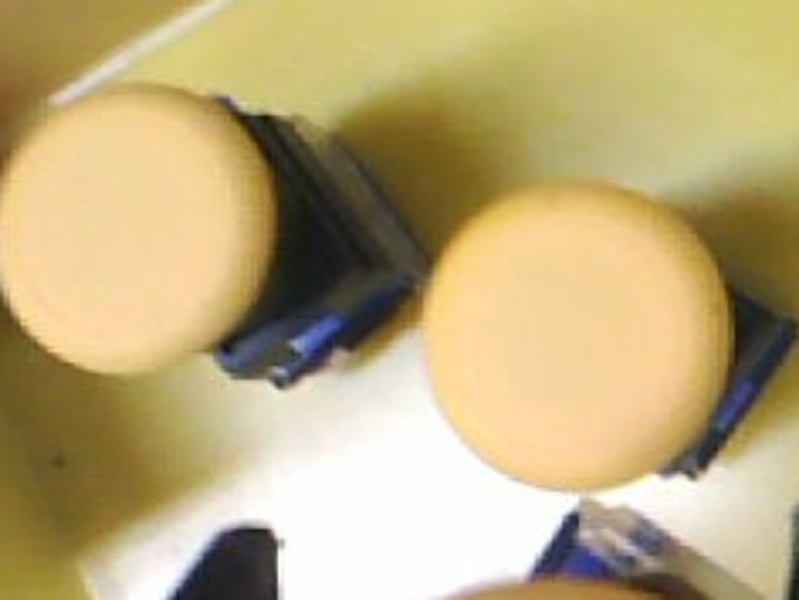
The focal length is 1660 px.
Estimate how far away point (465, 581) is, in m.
0.277
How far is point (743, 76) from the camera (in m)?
0.274
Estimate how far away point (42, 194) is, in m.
0.218
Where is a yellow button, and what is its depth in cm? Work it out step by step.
Location: (133, 205)
Edges: (82, 98), (183, 350)
Apparent size = √((183 − 82)² + (350 − 98)²) = 271 px
True size ≈ 3.6 cm
Depth = focal length × true size ÷ apparent size = 1660 × 3.6 ÷ 271 = 22.1 cm
